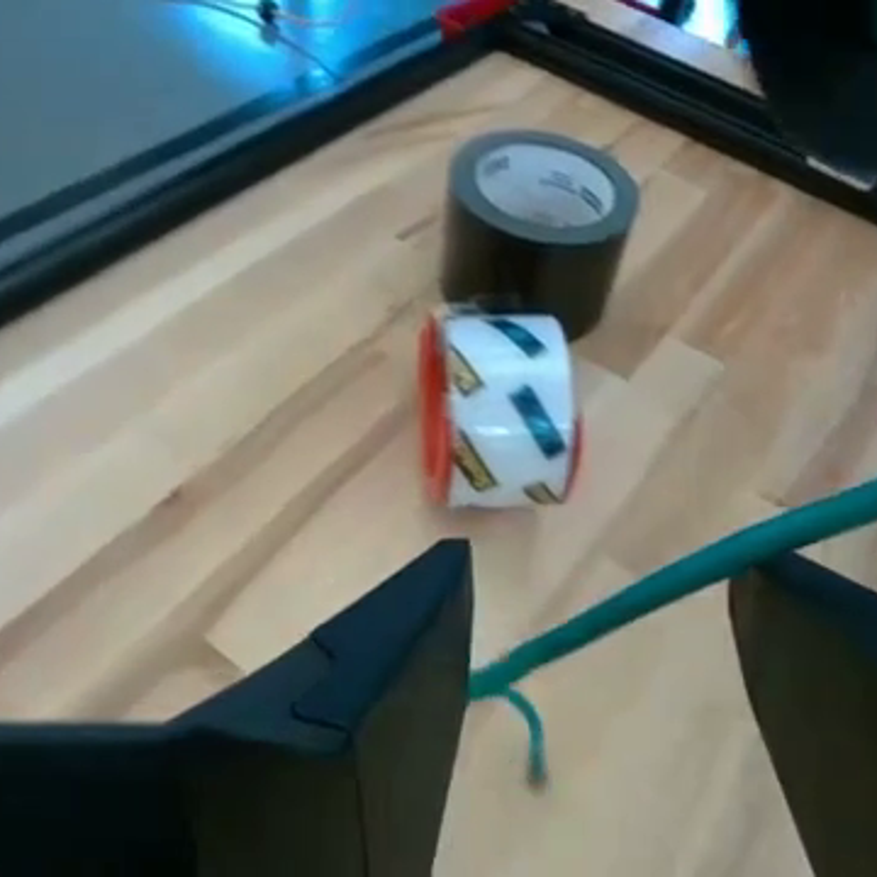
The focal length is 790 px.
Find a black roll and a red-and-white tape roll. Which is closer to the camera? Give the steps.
Black roll: pixel (544, 196), depth ≈ 44.4 cm
Red-and-white tape roll: pixel (495, 366), depth ≈ 31.8 cm
Comparison: 31.8 < 44.4
Closer: red-and-white tape roll
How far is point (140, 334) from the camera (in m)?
0.418
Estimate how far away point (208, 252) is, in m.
0.466
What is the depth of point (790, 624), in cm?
8.5
